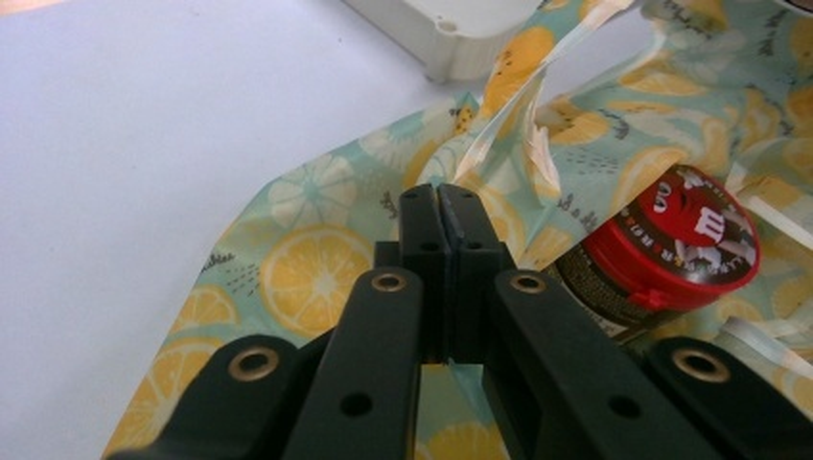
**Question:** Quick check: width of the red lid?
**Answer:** 0.04 m

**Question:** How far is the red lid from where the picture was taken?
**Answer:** 0.14 m

